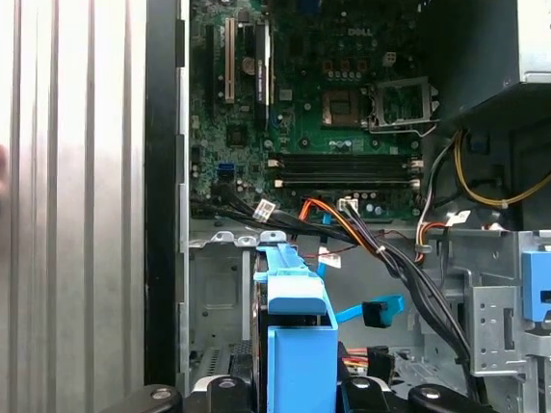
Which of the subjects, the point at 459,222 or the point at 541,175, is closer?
the point at 459,222

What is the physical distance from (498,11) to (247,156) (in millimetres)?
246

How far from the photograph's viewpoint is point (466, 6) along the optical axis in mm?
340

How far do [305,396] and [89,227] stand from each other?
0.361 m

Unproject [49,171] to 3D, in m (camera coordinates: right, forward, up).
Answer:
(-0.244, 0.402, 0.038)

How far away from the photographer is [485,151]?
1.410 feet

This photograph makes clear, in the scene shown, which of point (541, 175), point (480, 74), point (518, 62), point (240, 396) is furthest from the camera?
point (541, 175)

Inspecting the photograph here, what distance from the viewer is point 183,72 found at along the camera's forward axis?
24.7cm

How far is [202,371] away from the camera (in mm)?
329

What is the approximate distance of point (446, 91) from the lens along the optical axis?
37.5 centimetres

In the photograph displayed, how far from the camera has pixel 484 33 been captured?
31.7 cm

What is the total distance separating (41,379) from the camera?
39.0 centimetres

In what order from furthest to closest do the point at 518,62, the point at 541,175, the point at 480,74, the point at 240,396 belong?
the point at 541,175
the point at 480,74
the point at 518,62
the point at 240,396

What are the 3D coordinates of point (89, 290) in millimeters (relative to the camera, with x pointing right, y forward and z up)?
(-199, 398, -89)

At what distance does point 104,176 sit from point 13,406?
0.261 meters

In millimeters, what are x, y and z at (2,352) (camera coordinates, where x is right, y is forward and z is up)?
(-289, 388, -155)

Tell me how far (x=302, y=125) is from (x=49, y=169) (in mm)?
277

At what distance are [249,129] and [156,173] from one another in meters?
0.182

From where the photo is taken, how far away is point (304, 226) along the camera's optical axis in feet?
1.105

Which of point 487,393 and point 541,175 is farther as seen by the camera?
point 541,175

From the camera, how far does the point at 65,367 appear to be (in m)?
0.392

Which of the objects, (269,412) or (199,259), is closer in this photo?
(269,412)

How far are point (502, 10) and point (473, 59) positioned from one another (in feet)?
0.141
